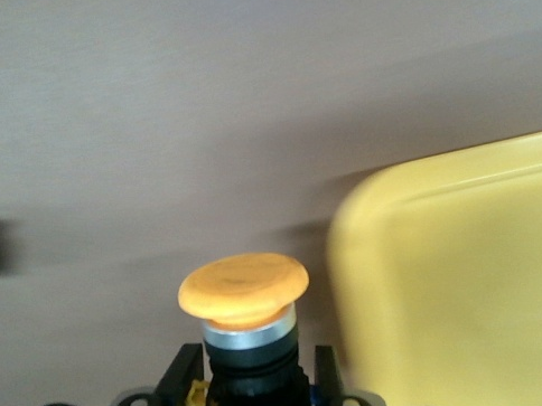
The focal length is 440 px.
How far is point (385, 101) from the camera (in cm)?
19.2
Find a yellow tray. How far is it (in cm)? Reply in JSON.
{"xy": [486, 262], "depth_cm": 20.6}
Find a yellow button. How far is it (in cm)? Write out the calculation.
Location: (240, 292)
Edges: (179, 291), (304, 291)
Size in the image = 304 - 179 = 125 px
True size ≈ 3.9 cm
Distance from the camera = focal length × true size / size in the image = 440 × 3.9 / 125 = 13.7 cm
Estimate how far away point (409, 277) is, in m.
0.206
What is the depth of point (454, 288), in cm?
20.9
